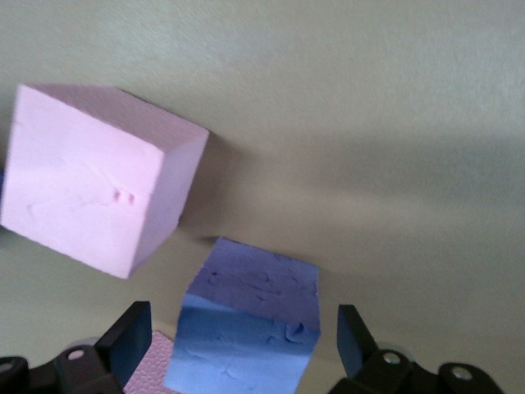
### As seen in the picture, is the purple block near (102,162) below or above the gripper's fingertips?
In the picture, the purple block near (102,162) is above the gripper's fingertips.

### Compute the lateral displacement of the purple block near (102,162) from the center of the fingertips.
Roughly 5.2 cm to the left for the purple block near (102,162).

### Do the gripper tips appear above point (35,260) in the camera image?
No.

